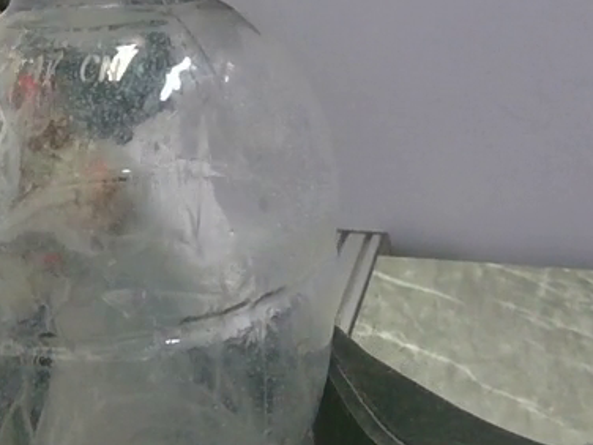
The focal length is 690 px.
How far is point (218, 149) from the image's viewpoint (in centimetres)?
7.9

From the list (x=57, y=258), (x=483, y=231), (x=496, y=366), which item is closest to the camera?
(x=57, y=258)

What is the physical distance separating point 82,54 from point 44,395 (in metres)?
0.040

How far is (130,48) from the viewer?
0.251 feet

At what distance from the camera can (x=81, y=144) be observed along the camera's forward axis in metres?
0.073

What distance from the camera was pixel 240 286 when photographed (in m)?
0.081

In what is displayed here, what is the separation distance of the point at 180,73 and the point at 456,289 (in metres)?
0.725

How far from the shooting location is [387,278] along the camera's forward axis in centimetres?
80.3

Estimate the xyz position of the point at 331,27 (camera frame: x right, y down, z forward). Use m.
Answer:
(0.034, -0.199, 0.713)

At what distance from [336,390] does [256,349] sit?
0.018 m

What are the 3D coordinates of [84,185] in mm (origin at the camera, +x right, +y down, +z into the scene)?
(-23, -4, 73)

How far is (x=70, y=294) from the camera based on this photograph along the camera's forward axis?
0.074 meters

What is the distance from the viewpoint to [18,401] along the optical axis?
0.251 feet

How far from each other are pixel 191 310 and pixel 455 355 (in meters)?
0.655

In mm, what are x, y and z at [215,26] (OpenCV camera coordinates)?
(-10, -24, 85)

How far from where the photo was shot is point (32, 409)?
0.251ft

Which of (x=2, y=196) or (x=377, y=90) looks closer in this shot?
(x=2, y=196)

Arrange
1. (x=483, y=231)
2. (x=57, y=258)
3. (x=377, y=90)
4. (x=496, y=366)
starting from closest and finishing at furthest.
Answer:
(x=57, y=258), (x=496, y=366), (x=377, y=90), (x=483, y=231)

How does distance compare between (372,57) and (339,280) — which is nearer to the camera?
(372,57)

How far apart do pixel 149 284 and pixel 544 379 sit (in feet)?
2.128

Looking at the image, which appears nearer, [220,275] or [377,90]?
[220,275]

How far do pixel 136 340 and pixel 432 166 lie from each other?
72.5 cm

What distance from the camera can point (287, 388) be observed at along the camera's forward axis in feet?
0.294
